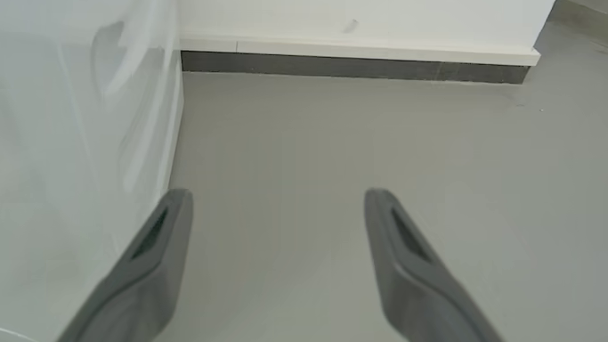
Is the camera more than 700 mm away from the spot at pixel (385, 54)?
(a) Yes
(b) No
(a)
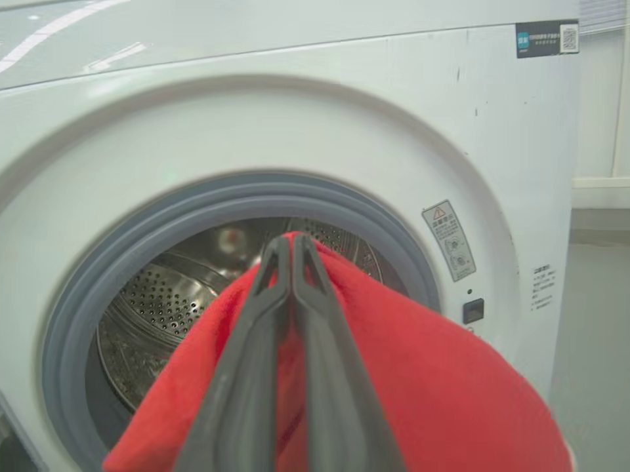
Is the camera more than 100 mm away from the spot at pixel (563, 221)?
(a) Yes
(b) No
(a)
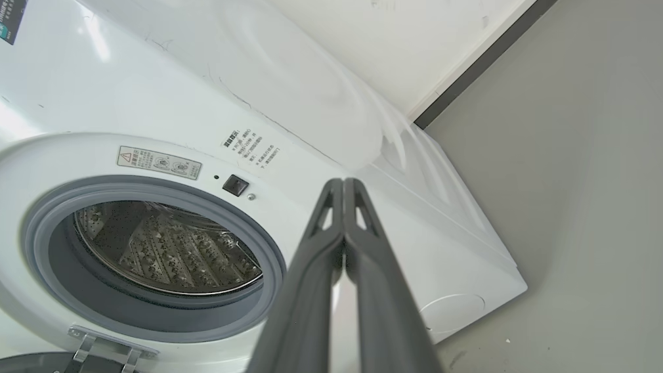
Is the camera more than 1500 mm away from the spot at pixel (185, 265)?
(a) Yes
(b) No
(b)
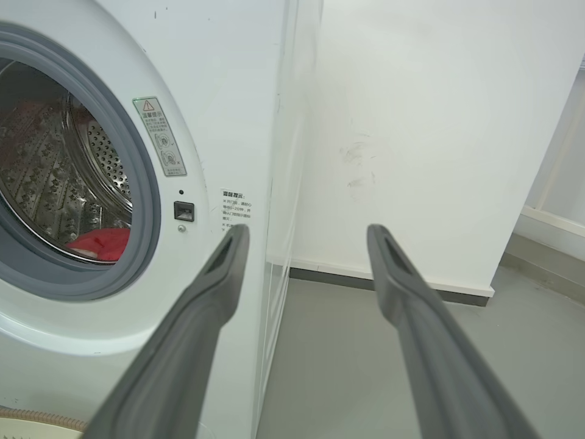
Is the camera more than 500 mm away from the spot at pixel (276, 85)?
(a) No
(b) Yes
(a)
